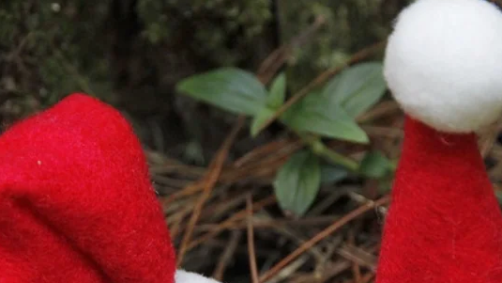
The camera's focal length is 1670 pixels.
**Question:** Can you tell me whether the small plant at (302, 122) or the white pom pom at (454, 61) is closer to the camera?
**Answer:** the white pom pom

**Question:** In three-dimensional space, how far apart are the white pom pom at (454, 61) and the small plant at (302, 122), in centimetres?
**Answer:** 8.8 centimeters

**Question:** Along whichever side is longest, how long is the small plant at (302, 122), in centimetres?
**Answer:** 4.1 centimeters

